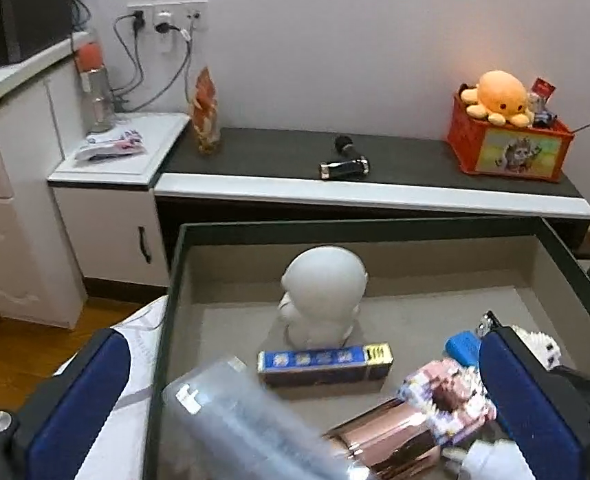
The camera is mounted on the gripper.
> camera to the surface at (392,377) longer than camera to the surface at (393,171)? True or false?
false
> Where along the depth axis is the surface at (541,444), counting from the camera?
72 mm
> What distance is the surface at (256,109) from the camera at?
1214 mm
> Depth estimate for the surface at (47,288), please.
999 mm
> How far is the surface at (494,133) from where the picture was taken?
998 mm
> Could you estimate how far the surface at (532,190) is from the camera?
1033 mm
